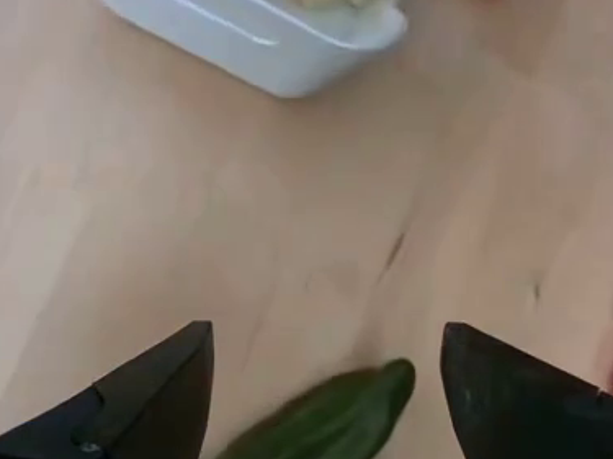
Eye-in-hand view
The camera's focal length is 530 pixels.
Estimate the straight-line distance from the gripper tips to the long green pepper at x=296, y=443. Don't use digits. fifteen centimetres
